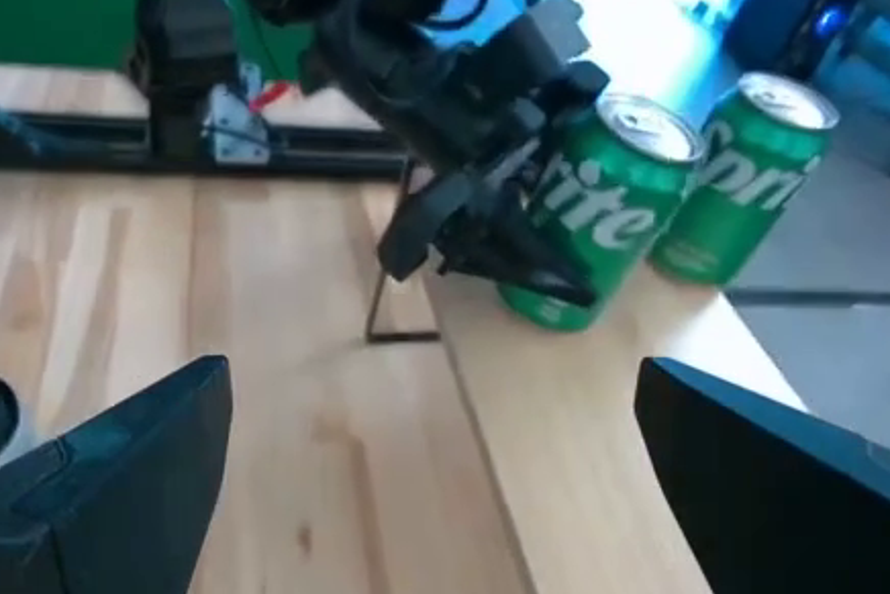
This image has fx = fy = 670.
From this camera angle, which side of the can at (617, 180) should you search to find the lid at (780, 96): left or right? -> right
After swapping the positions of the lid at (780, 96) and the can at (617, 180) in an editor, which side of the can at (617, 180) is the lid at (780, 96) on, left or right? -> left
